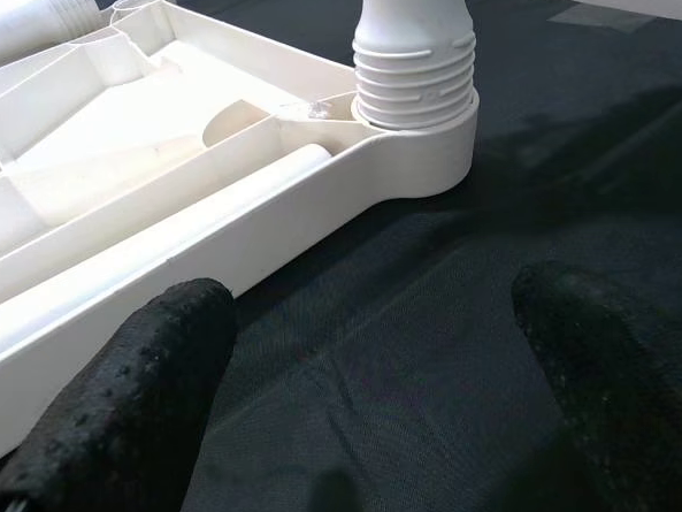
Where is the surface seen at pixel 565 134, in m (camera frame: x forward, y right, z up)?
(0.254, 0.124, 0.068)

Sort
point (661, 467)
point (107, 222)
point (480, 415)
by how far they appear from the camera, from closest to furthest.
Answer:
point (661, 467), point (480, 415), point (107, 222)

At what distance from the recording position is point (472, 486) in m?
0.143

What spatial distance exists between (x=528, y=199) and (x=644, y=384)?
17.5 cm

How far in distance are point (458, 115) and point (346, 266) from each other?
8.2cm

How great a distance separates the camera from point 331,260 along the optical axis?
0.715 feet

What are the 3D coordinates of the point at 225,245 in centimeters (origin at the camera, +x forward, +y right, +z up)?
(18.6, -4.5, 0.4)

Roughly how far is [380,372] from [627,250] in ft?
0.380

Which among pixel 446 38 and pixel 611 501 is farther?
pixel 446 38

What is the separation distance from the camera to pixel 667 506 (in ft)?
0.197

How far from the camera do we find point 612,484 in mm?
70

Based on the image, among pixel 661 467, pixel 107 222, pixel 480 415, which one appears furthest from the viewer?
pixel 107 222

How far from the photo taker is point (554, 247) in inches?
7.88

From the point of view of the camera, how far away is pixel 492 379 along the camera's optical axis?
0.542ft

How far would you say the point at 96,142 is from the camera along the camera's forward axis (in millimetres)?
326

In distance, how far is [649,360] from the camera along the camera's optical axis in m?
0.062

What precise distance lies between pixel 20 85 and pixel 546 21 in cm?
39.6

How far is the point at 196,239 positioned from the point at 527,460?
0.136m

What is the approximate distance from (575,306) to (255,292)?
156mm

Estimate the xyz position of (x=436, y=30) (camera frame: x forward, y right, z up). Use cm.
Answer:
(17.9, 3.7, 8.8)

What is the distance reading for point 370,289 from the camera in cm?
20.3

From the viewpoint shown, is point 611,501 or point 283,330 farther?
point 283,330

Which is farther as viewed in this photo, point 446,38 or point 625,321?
point 446,38
